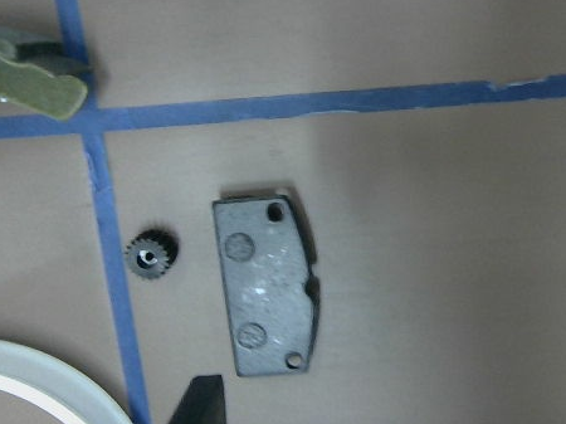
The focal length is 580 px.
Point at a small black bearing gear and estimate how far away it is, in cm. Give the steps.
Location: (152, 249)
Endpoints: (133, 271), (170, 235)
Apparent size = sqrt((170 - 133)^2 + (271 - 235)^2) = 52 px
Physical size ≈ 2.3 cm
Depth = focal length * physical size / apparent size = 580 * 2.3 / 52 = 25.7 cm
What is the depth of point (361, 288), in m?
0.275
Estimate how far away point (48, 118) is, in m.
0.259
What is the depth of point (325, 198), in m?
0.264
